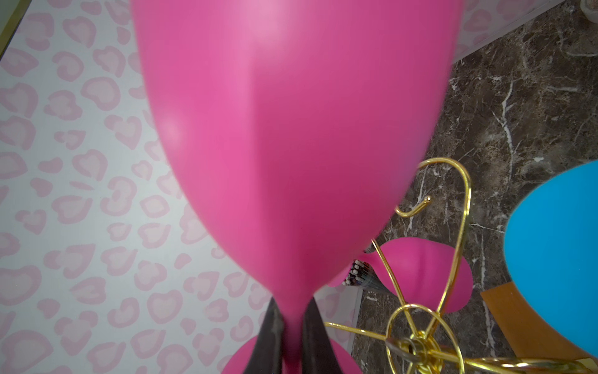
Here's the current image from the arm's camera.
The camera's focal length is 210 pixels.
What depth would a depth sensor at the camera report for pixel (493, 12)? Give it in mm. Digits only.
502
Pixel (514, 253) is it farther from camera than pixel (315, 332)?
yes
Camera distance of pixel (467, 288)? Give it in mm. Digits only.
248
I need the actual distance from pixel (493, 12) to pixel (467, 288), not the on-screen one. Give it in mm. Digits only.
628
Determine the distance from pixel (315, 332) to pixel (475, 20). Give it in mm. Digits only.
778
